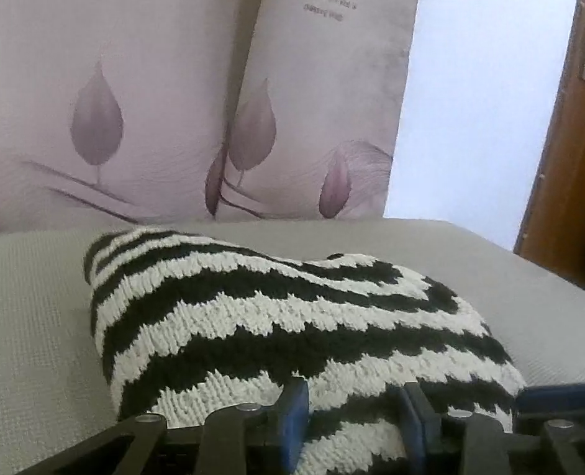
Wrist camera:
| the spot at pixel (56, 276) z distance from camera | 33.0 cm |
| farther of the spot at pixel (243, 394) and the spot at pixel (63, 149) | The spot at pixel (63, 149) |
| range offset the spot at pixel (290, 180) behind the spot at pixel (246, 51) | 7.4 cm |
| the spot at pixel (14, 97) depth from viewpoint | 35.2 cm |
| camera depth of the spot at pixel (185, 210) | 49.5 cm |
